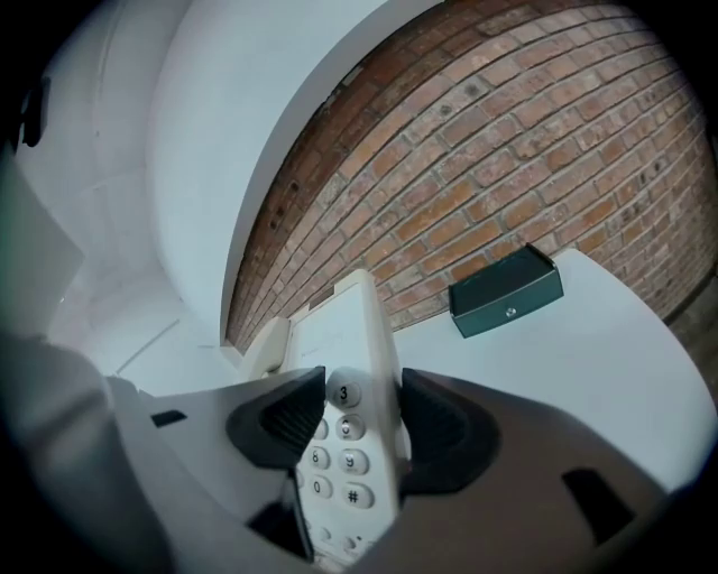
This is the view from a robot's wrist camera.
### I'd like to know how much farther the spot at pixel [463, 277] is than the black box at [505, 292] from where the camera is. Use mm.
roughly 142 mm

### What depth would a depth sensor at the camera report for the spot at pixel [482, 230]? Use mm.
roughly 358 mm

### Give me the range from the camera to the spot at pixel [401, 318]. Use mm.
roughly 596 mm

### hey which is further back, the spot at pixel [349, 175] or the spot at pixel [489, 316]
the spot at pixel [349, 175]

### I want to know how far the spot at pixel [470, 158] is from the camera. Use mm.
roughly 292 mm

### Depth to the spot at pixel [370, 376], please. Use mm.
roughly 94 mm

